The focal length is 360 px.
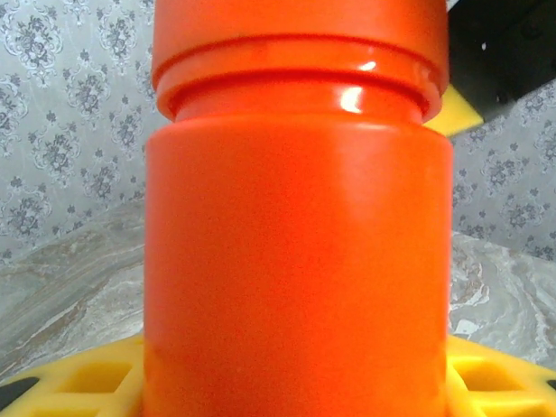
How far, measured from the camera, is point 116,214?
1.711ft

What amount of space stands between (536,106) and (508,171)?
109 mm

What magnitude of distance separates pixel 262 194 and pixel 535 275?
0.61m

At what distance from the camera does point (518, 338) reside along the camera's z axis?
15.83 inches

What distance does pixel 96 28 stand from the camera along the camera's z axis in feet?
1.47

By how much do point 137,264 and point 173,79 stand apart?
0.42 meters

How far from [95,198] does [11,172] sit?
0.416 feet

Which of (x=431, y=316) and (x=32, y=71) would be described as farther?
(x=32, y=71)

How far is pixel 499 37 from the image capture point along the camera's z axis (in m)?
0.12

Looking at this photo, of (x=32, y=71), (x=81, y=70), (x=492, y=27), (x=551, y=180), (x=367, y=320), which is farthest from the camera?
(x=551, y=180)

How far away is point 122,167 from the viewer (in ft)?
1.82

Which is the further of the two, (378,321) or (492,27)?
(492,27)

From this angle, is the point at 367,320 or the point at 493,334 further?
the point at 493,334

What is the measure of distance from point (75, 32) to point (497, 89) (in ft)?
1.54

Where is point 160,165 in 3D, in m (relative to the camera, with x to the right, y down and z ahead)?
(-0.018, -0.006, 0.053)

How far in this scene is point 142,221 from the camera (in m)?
0.51

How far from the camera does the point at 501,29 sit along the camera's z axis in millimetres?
121

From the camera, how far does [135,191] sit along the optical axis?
1.965 feet

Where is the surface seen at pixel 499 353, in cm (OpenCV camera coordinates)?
(4.4, 2.9, 6.9)

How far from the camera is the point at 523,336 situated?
1.337 ft

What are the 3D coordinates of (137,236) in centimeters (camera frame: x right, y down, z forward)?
(-19.0, 3.9, 48.2)

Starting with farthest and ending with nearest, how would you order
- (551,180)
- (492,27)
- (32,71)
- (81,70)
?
1. (551,180)
2. (81,70)
3. (32,71)
4. (492,27)

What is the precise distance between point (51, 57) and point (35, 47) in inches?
0.76
